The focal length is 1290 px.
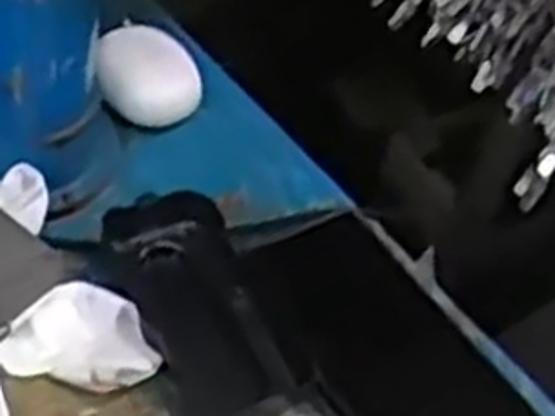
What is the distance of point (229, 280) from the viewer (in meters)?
0.537

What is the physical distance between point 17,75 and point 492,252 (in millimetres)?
1267

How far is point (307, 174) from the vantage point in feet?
1.985

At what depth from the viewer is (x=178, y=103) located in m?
0.606

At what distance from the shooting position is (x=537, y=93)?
0.802 meters

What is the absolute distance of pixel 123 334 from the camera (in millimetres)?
509

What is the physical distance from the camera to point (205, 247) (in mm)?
544

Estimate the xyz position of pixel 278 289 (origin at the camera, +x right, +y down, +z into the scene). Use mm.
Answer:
(0, 33, 527)

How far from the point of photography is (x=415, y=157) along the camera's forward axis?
5.627 feet

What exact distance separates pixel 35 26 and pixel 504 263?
127.0 cm

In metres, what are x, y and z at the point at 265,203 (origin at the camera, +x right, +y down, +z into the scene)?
(-0.006, -0.002, 0.590)

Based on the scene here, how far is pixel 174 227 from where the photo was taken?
546 millimetres

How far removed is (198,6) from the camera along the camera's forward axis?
2200mm

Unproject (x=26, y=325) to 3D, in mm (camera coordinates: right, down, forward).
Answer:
(-100, 47, 510)

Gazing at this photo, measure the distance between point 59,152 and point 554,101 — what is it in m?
0.353

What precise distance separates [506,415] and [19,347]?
19.3 centimetres

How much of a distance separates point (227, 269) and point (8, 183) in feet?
0.325

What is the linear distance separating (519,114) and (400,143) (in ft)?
2.939
